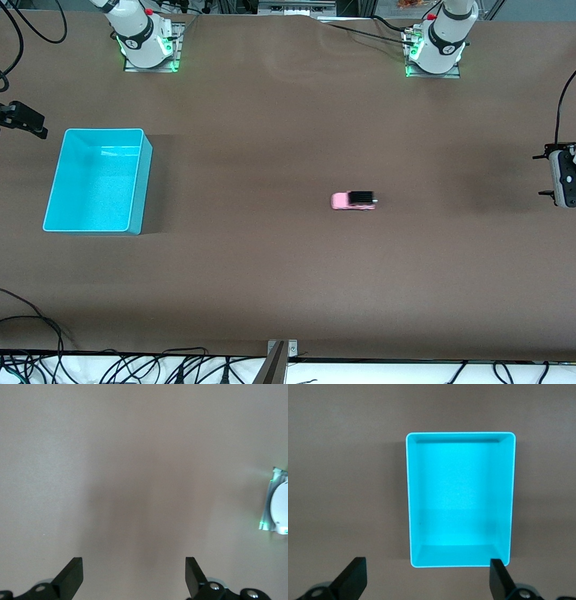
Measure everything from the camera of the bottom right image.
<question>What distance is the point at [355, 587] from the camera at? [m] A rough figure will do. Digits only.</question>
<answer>0.14</answer>
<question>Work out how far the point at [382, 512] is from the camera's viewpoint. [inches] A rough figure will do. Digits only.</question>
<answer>24</answer>
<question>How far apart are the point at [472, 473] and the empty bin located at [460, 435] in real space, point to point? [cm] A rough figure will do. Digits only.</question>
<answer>12</answer>
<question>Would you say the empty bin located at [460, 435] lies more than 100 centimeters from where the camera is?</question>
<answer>No</answer>
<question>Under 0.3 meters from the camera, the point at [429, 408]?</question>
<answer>No</answer>
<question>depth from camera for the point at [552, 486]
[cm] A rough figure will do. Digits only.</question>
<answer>56</answer>
